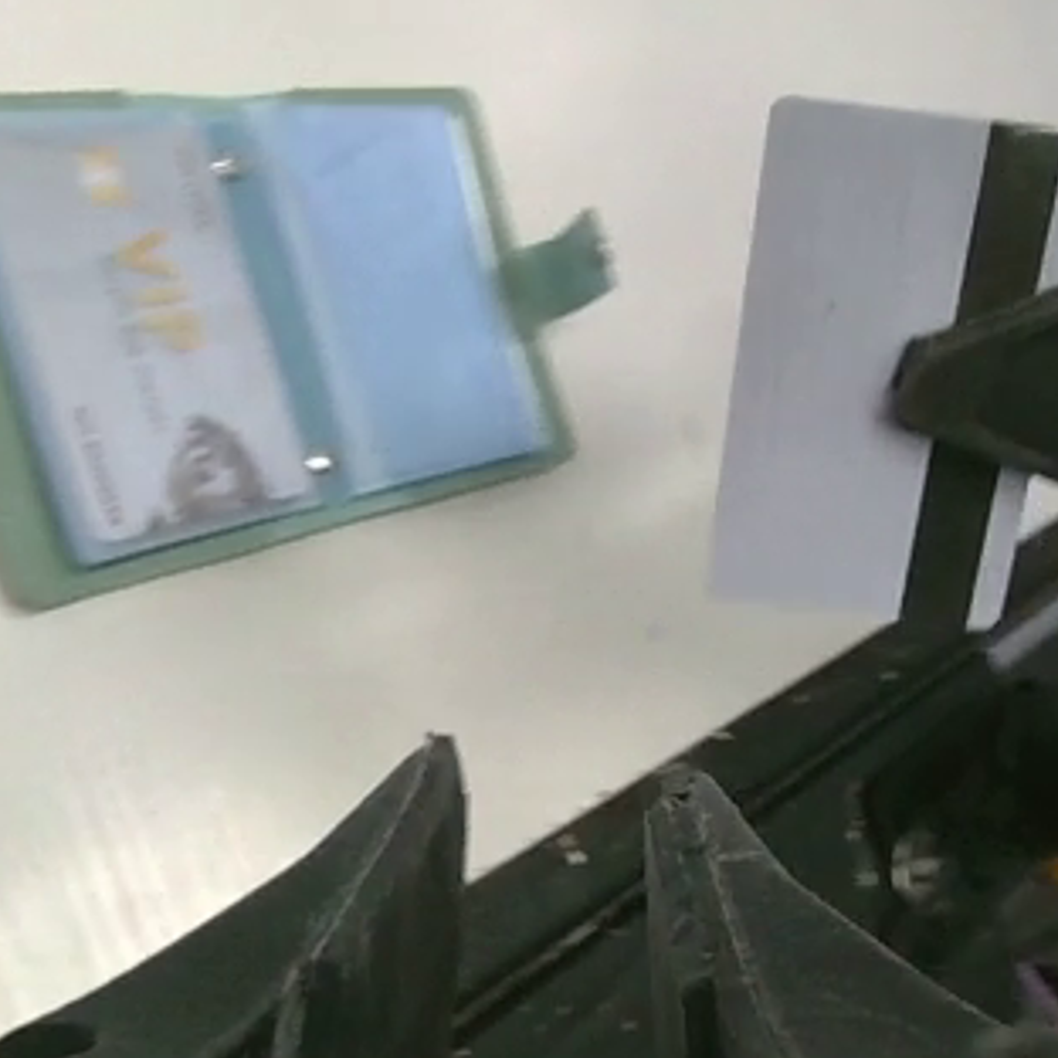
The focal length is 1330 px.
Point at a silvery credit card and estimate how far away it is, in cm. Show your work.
Location: (89, 211)
Endpoints: (64, 112), (195, 533)
Size in pixels = sqrt((195 - 64)**2 + (533 - 112)**2) = 441 px
Physical size ~ 9.2 cm
Depth = focal length * physical size / size in pixels = 1330 * 9.2 / 441 = 27.7 cm
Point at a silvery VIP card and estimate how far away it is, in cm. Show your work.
Location: (896, 215)
Endpoints: (867, 611), (935, 117)
Size in pixels = sqrt((935 - 867)**2 + (611 - 117)**2) = 499 px
Physical size ~ 8.2 cm
Depth = focal length * physical size / size in pixels = 1330 * 8.2 / 499 = 21.9 cm
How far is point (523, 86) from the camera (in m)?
0.382
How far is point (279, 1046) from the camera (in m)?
0.075
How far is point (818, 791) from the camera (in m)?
0.437
